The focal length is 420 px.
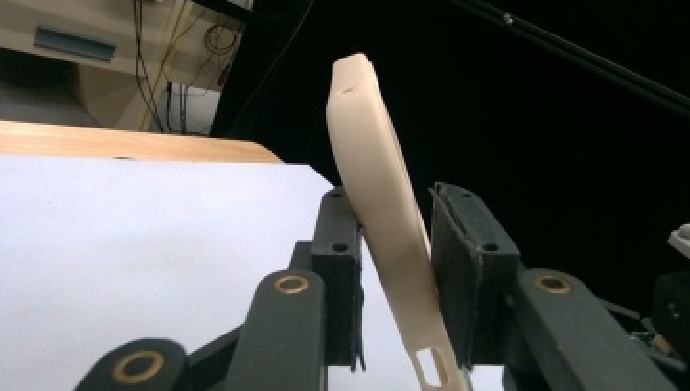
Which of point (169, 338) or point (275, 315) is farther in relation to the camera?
point (169, 338)

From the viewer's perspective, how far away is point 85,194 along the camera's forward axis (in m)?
0.33

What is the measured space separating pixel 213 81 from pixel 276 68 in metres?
0.42

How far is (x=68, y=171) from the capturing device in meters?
0.34

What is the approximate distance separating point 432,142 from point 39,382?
3.868 feet

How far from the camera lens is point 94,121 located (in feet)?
5.58

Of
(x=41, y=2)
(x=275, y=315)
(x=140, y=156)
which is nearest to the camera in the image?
(x=275, y=315)

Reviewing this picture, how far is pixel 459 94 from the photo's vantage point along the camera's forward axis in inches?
47.59

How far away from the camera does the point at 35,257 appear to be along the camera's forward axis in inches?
10.13

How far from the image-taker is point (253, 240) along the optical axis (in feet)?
1.27

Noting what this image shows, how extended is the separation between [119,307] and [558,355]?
265 mm

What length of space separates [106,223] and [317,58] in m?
1.26

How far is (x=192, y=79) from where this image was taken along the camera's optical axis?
163.3 centimetres

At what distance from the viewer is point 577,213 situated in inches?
40.91

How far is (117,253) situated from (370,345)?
20.3cm

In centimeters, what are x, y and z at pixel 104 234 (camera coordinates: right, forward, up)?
(-17.3, 30.2, -2.8)

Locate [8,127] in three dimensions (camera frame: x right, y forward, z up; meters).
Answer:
(-0.311, 0.390, 0.063)

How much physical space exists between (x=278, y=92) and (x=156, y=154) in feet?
3.45

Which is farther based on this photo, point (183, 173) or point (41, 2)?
point (41, 2)

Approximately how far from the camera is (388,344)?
0.35 m

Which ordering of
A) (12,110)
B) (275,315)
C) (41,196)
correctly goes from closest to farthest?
(275,315) < (41,196) < (12,110)

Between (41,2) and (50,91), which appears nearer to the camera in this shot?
(41,2)

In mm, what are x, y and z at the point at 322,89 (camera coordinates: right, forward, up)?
(-79, 1515, 387)
